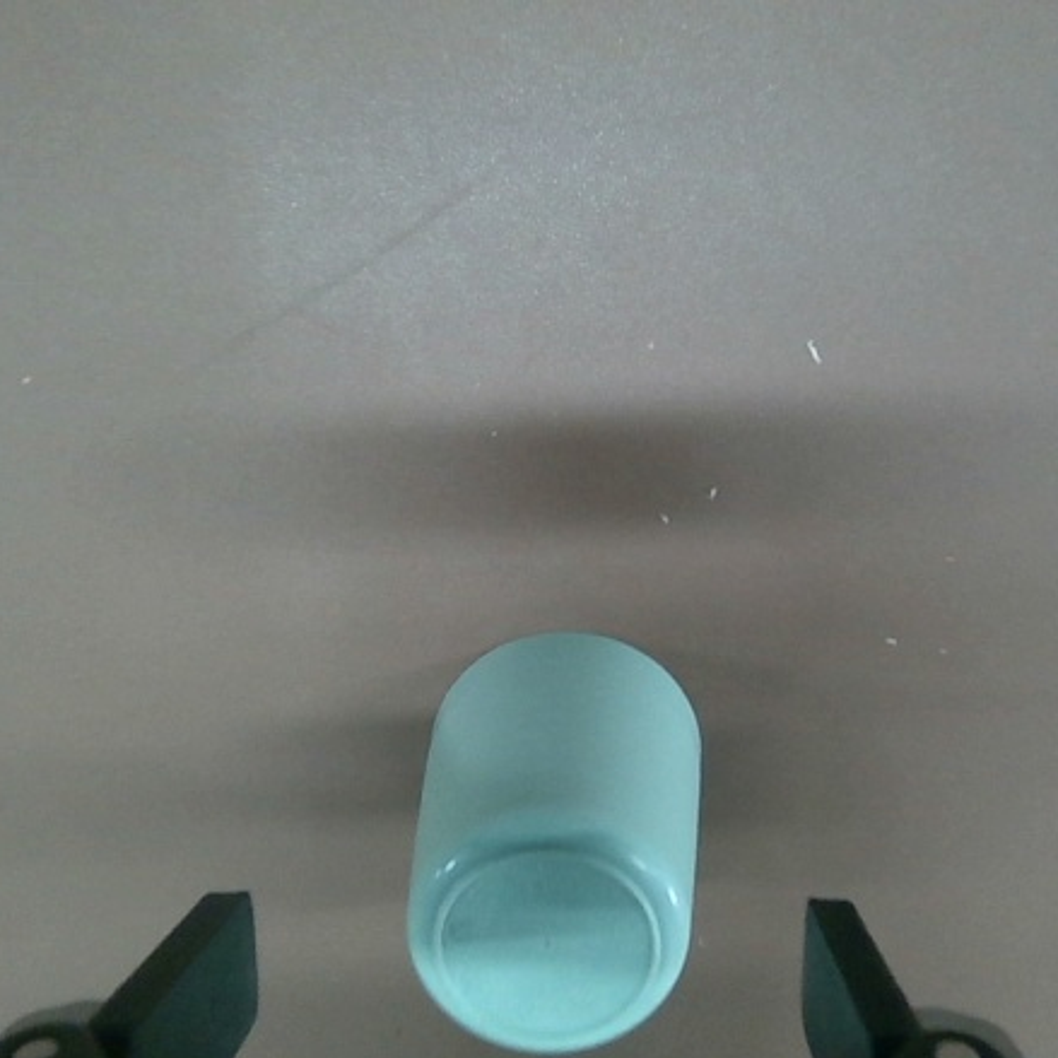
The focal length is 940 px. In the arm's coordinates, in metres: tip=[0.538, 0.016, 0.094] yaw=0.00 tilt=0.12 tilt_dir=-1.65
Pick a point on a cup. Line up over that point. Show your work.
Cup: at (560, 823)
Where the gripper would land: (543, 886)
Gap right in the image ≈ 0.004 m
Gap up in the image ≈ 0.011 m
Image right, in the arm's axes = (cos(yaw), sin(yaw)) = (cos(0.00), sin(0.00)) = (1.000, 0.000)
Image up, in the arm's axes = (-sin(yaw), cos(yaw)) = (0.000, 1.000)
Move = gap right × image right + gap up × image up = 0.004 × (1.000, 0.000) + 0.011 × (0.000, 1.000) = (0.004, 0.011) m
Goal = tip + move = (0.538, 0.016) + (0.004, 0.011) = (0.542, 0.027) m
Length of the move = √(0.004² + 0.011²) = 0.012 m
Lined up before moving (within 0.02 m)? 0.012 < 0.02, so yes
